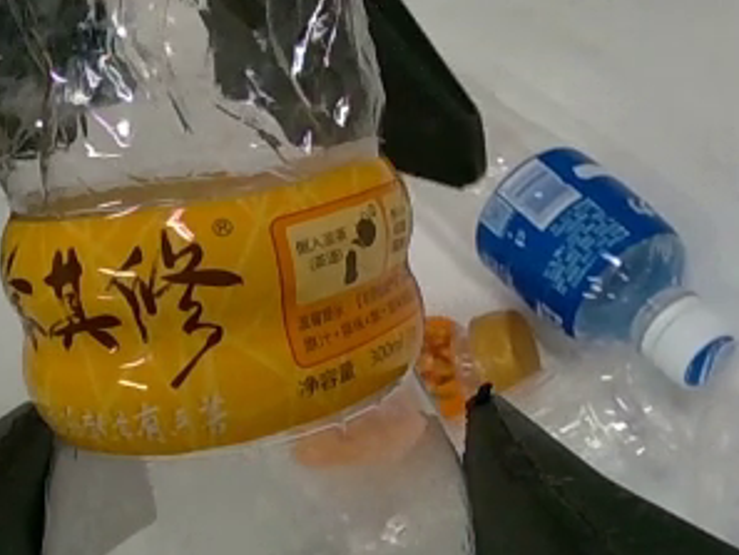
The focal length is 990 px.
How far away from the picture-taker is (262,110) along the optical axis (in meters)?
0.112

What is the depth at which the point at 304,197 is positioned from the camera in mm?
112

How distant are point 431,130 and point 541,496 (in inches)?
2.98

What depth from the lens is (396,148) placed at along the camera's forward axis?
16.8 cm

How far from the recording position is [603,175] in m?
0.424

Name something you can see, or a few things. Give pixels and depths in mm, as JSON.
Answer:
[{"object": "bottle", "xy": [210, 314], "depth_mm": 109}]

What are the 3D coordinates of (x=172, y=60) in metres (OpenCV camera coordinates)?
(-0.022, -0.024, 0.109)

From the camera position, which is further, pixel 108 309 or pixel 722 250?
pixel 722 250

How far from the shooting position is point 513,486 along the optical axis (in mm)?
117

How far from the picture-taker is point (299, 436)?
11.6 centimetres

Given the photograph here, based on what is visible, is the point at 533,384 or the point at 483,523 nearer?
the point at 483,523

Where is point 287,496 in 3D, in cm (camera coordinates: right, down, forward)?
(-1.0, 2.6, 11.7)

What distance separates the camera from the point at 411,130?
0.541 feet

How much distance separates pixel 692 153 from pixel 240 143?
0.385 metres

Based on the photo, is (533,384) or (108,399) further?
(533,384)

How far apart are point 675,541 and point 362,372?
0.138 ft

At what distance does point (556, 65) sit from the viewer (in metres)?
0.523
